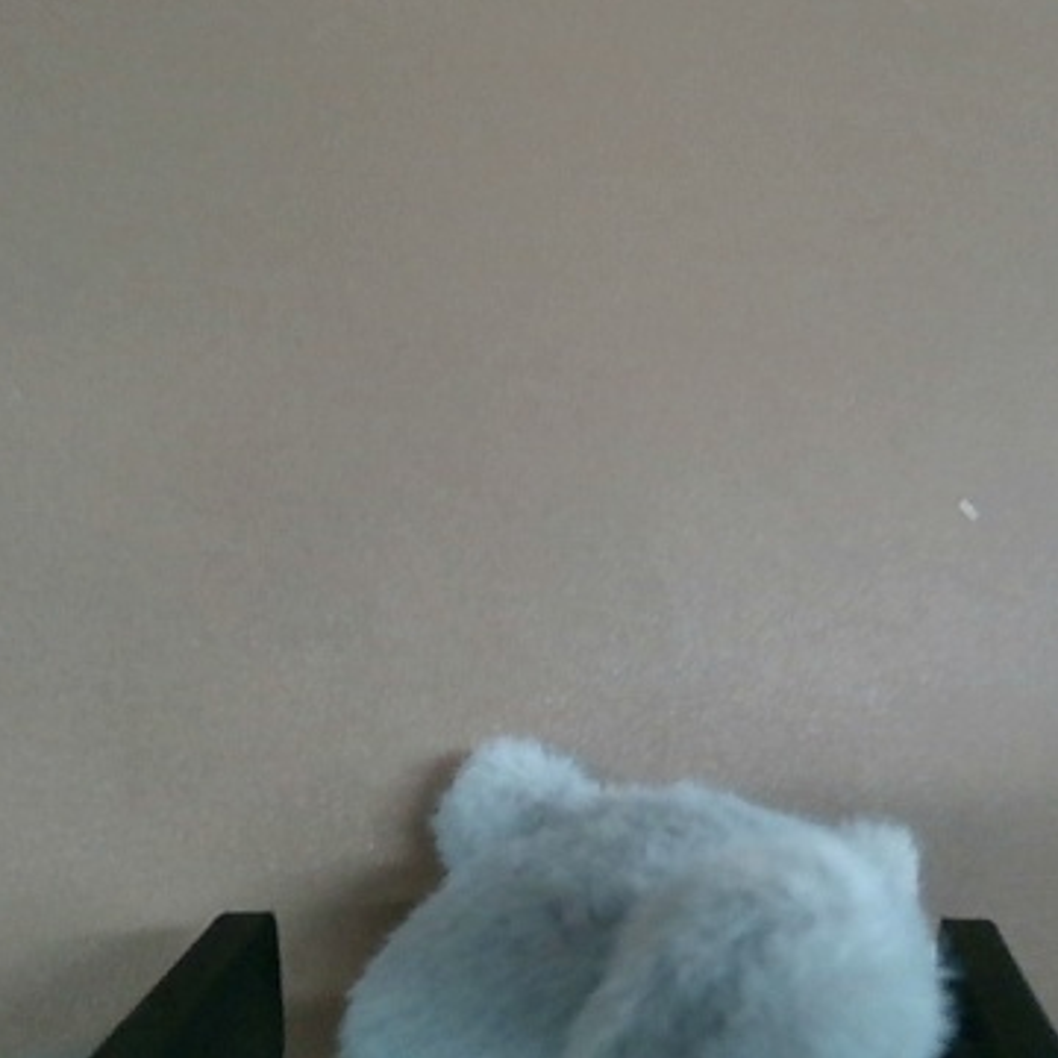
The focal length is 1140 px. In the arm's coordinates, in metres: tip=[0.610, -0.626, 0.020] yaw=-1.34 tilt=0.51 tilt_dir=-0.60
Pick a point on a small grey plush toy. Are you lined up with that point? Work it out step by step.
Small grey plush toy: pixel (653, 1027)
Spot straight below the gripper: (607, 986)
Gap right in the image ≈ -0.012 m, ignoring height (the point only appears right of the landing spot because of the viewpoint)
Gap up in the image ≈ 0.002 m
Image right, in the arm's axes = (cos(yaw), sin(yaw)) = (cos(-1.34), sin(-1.34)) = (0.229, -0.973)
Image up, in the arm's axes = (-sin(yaw), cos(yaw)) = (0.973, 0.229)
Move = gap right * image right + gap up * image up = -0.012 * (0.229, -0.973) + 0.002 * (0.973, 0.229) = (-0.001, 0.012) m
New position = tip + move = (0.610, -0.626) + (-0.001, 0.012) = (0.609, -0.614) m
Distance to move = sqrt((-0.001)^2 + 0.012^2) = 0.012 m
Lined up (within 0.02 m)? 0.012 < 0.02, so yes
